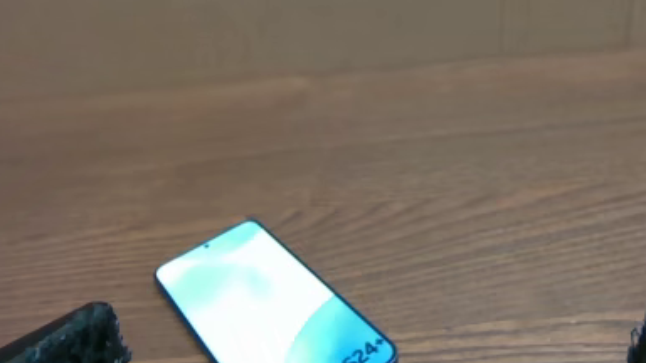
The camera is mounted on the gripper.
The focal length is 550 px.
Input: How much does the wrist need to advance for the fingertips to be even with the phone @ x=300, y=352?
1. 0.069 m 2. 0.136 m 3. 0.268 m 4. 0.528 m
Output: 2. 0.136 m
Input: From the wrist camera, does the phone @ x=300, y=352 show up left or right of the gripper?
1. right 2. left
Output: 2. left
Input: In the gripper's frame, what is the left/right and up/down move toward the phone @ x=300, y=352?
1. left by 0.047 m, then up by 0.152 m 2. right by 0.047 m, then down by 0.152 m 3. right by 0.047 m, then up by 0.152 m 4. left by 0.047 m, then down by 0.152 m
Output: 4. left by 0.047 m, then down by 0.152 m
